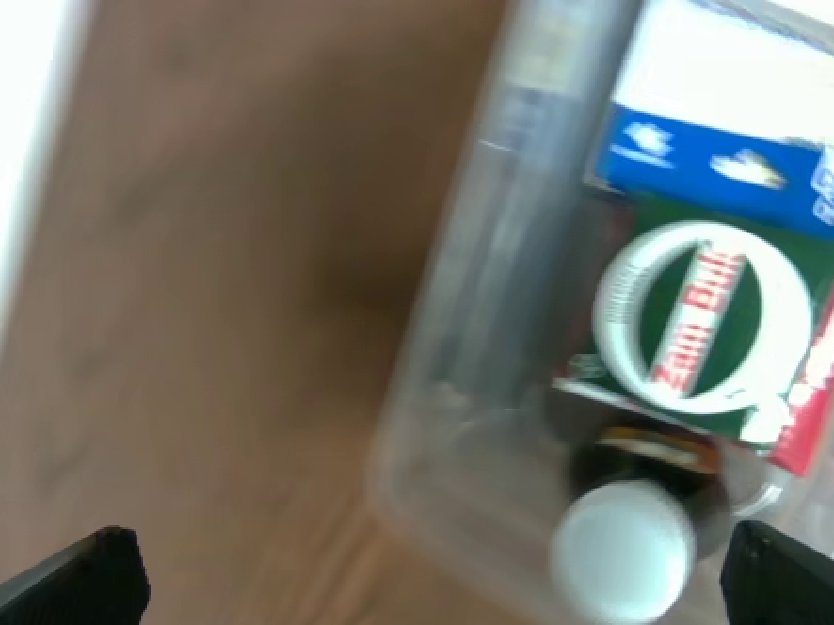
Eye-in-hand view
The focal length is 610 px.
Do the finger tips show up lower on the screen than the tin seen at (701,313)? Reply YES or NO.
YES

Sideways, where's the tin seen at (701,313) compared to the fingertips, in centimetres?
right: 9.0 cm

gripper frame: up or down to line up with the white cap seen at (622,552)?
down

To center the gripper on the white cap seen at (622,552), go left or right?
right

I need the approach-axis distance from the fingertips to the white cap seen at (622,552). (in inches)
approximately 1.7 in

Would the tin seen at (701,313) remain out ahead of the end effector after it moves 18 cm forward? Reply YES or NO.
NO

